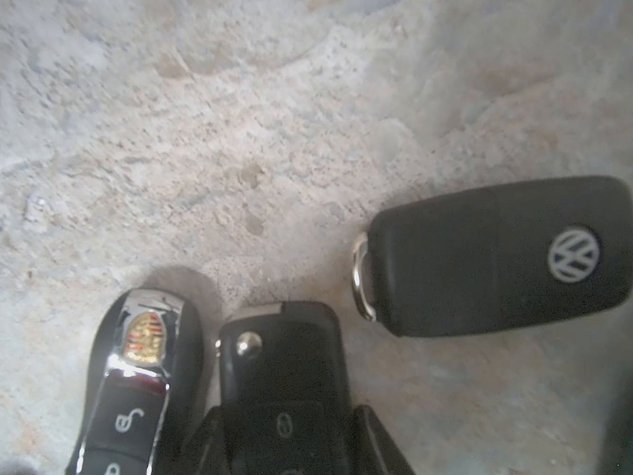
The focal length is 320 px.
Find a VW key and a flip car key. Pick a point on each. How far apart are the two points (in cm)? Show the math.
VW key: at (502, 255), depth: about 7.7 cm
Flip car key: at (284, 363), depth: about 8.2 cm
Gap across the image: about 5.9 cm
Depth gap = 8.2 - 7.7 = 0.5 cm
Straight-line distance = sqrt(gap across the image^2 + depth gap^2) = sqrt(5.9^2 + 0.5^2) = 5.9 cm
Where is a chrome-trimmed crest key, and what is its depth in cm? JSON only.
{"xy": [138, 393], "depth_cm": 8.6}
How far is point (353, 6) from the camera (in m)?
0.091
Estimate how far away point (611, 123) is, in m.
0.094
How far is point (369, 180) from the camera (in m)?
0.095
